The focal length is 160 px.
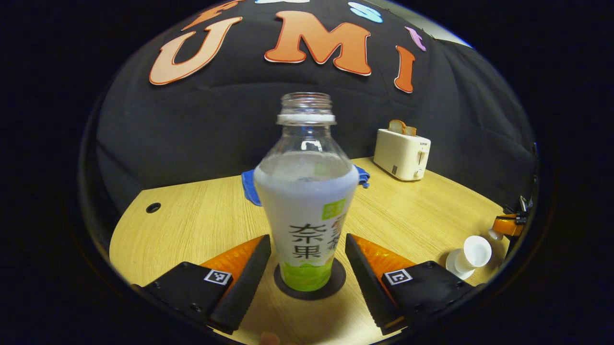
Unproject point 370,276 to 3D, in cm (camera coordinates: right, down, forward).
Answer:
(4.2, 7.6, 7.3)

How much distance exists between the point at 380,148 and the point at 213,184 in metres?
0.705

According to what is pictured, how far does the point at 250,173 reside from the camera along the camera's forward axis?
18.52 inches

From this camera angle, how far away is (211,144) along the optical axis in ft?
1.376

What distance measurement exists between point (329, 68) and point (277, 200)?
61.6 centimetres

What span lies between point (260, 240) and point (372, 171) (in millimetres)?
598

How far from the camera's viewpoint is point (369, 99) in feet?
1.938

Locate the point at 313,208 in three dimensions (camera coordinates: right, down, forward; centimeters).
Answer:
(0.4, 1.8, 7.2)

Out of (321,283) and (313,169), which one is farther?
(321,283)

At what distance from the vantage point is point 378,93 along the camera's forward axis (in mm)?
600

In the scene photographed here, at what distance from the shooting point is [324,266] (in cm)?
11.0

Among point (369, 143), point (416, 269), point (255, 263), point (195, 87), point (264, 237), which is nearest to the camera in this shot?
point (416, 269)

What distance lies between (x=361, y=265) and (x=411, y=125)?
3.407ft

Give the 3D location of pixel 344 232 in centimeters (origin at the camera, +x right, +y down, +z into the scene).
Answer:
(7.3, 12.2, 26.7)

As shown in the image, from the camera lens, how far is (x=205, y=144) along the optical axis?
409mm

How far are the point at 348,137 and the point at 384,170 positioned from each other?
240mm

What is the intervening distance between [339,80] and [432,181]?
25.11 inches

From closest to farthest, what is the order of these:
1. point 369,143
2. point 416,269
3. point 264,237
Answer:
point 416,269 → point 264,237 → point 369,143

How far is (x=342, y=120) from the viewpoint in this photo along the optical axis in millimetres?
583

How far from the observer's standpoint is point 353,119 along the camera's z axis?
1.971 ft

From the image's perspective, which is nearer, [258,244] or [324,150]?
[324,150]

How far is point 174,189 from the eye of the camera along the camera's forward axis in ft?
1.253

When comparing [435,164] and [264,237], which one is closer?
[264,237]
